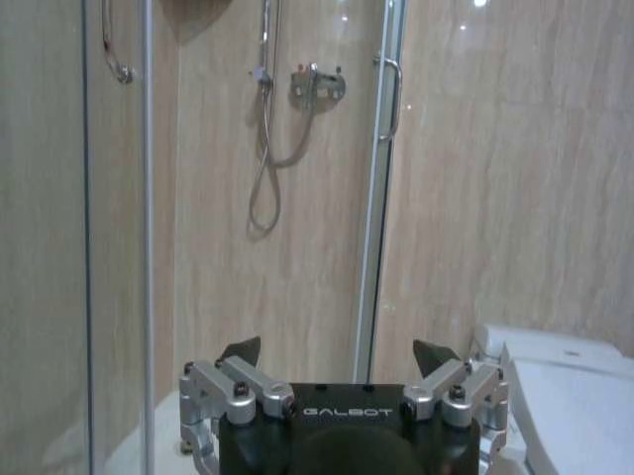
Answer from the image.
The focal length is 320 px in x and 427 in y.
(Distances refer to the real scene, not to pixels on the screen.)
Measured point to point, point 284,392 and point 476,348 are 46.7in apart.
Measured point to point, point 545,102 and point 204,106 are 49.9in apart.
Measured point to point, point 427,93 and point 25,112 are 45.3in apart.
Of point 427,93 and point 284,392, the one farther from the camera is point 427,93.
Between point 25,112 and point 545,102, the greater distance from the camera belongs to point 545,102.
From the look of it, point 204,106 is 50.5in from the camera.
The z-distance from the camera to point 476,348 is 45.4in.
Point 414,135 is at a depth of 47.4in.
